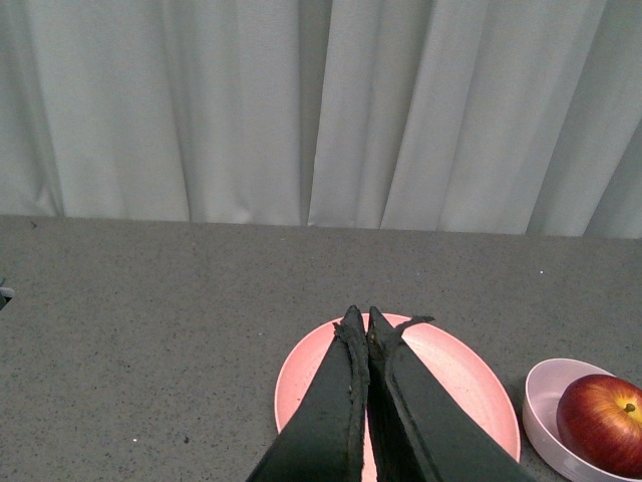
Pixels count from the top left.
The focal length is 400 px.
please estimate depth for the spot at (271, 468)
Looks like 5.6 cm.
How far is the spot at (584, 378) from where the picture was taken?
36.1 cm, roughly.
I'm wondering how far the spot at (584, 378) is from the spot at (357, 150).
Looks like 40.8 cm.
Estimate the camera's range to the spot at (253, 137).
59.6 cm from the camera.
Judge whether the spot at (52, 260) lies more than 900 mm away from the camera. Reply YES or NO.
NO
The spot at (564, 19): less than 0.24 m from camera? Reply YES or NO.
NO
